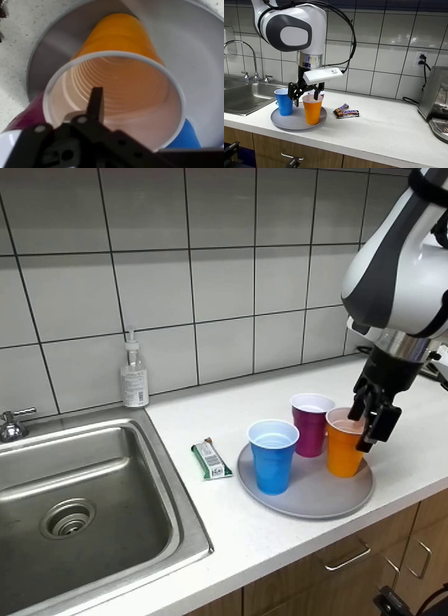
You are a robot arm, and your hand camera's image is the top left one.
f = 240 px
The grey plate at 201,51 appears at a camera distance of 25.5 cm.
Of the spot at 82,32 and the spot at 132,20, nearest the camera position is the spot at 132,20.
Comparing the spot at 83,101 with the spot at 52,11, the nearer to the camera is the spot at 83,101.
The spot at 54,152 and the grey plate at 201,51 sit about 20.3 cm from each other.
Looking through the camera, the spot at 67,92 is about 19.5 cm away.
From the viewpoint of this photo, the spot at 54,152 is 10.5 cm away.
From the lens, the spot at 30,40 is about 27.3 cm away.
